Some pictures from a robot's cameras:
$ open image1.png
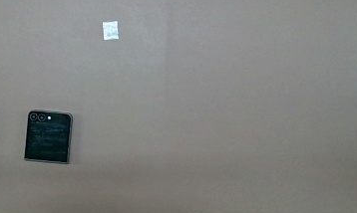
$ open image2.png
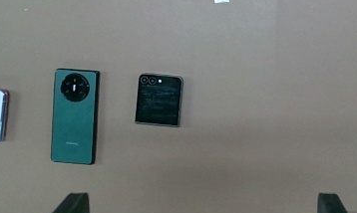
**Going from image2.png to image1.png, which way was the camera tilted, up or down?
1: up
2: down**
1

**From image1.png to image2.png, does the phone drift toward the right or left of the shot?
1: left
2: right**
2

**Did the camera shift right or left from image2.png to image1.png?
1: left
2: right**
2

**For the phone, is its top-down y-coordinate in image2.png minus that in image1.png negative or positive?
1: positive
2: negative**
2

